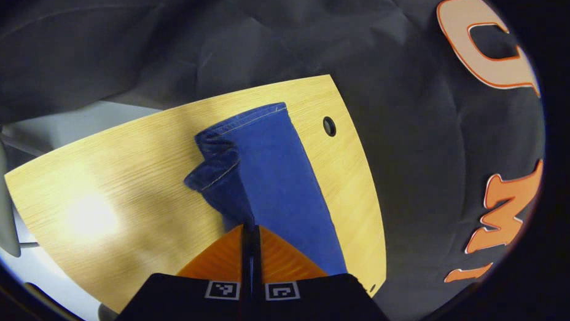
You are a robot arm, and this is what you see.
Depth to the surface at (196, 47), please. (Unit: inches)
22.1
Distance from the surface at (331, 42) to the surface at (341, 32)? (Unit: inches)
2.0
which is nearer, the surface at (241, 26) or the surface at (352, 10)
surface at (352, 10)
Depth-wise, the surface at (153, 237) or the surface at (331, 42): which comes first?
surface at (153, 237)
Tell me the distance from the viewpoint to the surface at (341, 32). (Unit: inches)
17.9
Could you estimate how far the surface at (206, 206) is from the camera? (Unit: inches)
10.4
What's the as-the-crow-flies distance from the surface at (206, 206) to the surface at (241, 26)? (Unit: inches)
24.3
